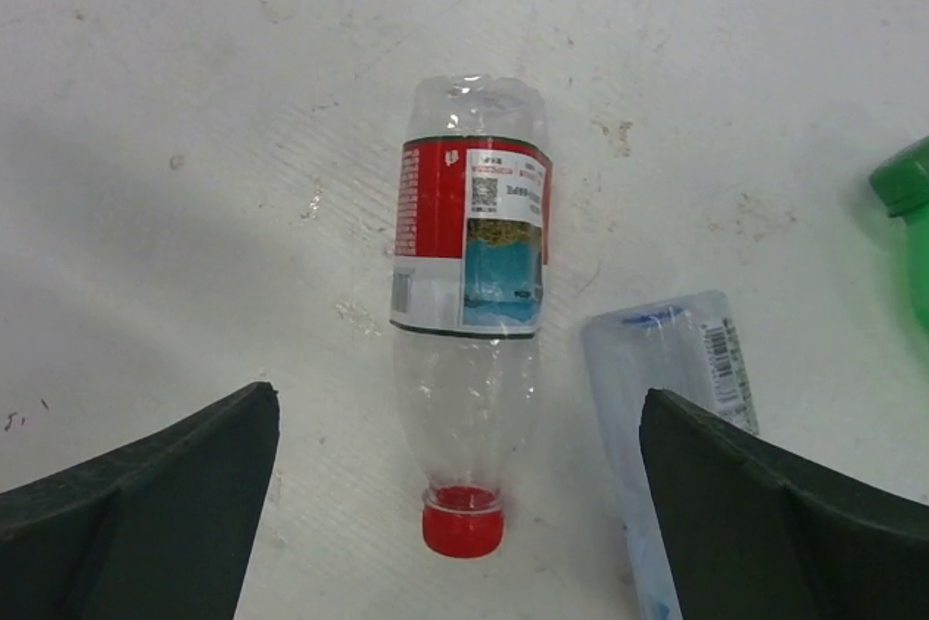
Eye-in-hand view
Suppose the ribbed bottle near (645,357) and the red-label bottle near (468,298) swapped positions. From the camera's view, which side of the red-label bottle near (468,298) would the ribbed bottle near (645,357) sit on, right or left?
left
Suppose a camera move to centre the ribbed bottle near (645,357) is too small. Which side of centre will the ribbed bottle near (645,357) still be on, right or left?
right
